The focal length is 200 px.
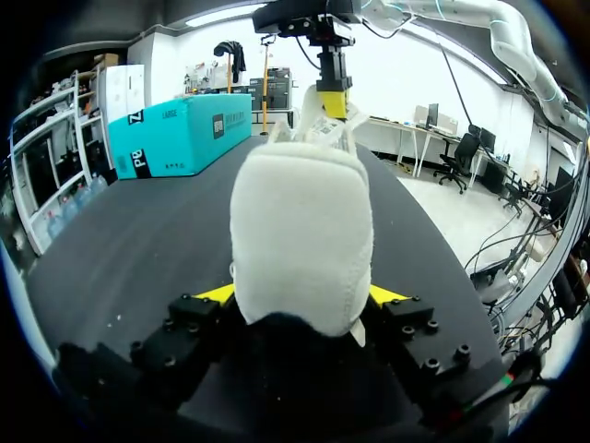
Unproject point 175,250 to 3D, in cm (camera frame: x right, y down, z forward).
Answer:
(-13.1, 3.6, 17.4)

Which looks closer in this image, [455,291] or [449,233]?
[455,291]

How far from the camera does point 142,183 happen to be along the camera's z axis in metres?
0.317

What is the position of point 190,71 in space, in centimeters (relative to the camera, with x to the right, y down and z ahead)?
(-193.6, -257.6, 230.1)

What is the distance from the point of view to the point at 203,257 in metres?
0.172

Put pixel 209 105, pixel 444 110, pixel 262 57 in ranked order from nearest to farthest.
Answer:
pixel 209 105 < pixel 262 57 < pixel 444 110

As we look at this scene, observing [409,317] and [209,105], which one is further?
[209,105]

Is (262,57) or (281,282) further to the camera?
(262,57)

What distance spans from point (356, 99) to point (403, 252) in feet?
10.150

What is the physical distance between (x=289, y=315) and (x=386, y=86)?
339.3cm

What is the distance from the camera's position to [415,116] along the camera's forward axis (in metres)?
2.514

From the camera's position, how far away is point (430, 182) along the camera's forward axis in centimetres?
235.8

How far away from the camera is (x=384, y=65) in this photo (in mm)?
2145

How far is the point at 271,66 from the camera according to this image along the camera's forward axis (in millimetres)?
2202

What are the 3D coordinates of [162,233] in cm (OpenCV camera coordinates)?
(-16.8, 2.0, 19.5)

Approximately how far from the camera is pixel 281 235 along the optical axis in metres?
0.061

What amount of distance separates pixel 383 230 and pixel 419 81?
3.543 m

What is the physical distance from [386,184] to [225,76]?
10.671 feet

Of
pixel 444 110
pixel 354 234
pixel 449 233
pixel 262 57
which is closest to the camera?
pixel 354 234

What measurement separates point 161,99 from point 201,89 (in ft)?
2.535

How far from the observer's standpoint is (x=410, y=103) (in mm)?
2421

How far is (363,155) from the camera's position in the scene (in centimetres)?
49.7

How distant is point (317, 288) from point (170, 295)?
0.465 ft
